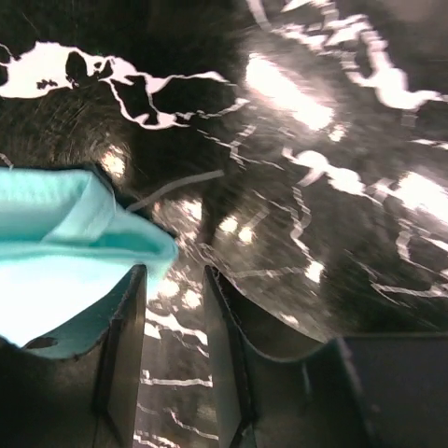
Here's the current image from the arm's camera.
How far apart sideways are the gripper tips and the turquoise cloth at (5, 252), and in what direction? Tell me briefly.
Taken left-right from the claw, the turquoise cloth at (5, 252) is located 6.6 centimetres left.
